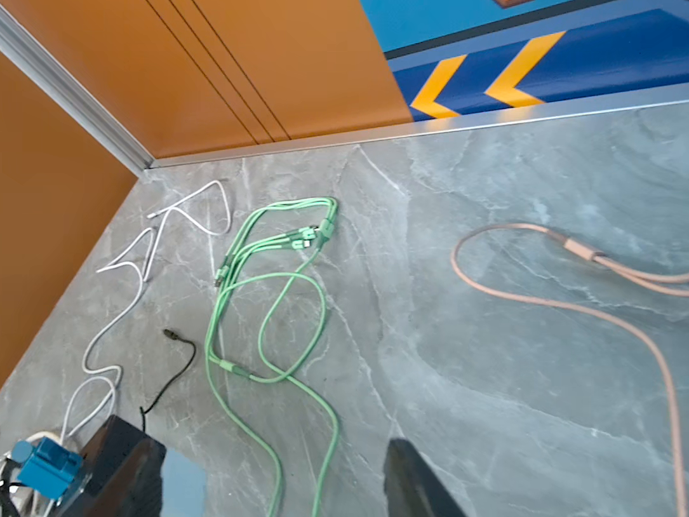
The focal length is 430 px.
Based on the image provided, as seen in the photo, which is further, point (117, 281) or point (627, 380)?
point (117, 281)

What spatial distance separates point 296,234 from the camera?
484 mm

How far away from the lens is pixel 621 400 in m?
0.292

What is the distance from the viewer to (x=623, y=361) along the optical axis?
0.302 metres

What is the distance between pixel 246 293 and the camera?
0.486 metres

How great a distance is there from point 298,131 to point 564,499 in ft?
1.647

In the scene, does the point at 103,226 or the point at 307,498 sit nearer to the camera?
the point at 307,498

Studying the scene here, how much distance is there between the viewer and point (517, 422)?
0.309 metres

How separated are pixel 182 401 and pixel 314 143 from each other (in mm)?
345

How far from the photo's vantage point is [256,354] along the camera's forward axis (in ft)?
1.424

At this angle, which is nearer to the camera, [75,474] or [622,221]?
[75,474]

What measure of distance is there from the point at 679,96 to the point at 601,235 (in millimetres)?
137

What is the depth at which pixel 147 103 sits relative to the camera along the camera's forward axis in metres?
0.700

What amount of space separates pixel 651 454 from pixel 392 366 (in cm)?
15.7

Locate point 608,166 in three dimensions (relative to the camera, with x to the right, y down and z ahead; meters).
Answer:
(0.203, -0.070, 0.372)

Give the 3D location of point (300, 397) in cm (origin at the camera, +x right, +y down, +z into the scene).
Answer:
(-4.3, 11.3, 38.6)

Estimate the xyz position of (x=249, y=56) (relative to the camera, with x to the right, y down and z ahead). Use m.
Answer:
(-0.126, -0.249, 0.532)

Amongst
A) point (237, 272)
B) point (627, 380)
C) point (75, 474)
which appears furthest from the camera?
point (237, 272)

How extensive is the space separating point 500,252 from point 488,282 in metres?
0.027

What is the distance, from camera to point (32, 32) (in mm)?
639

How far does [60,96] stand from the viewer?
2.308 feet

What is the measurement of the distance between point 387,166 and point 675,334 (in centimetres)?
27.8

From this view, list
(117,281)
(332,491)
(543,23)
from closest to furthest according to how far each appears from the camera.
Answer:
(332,491) < (543,23) < (117,281)
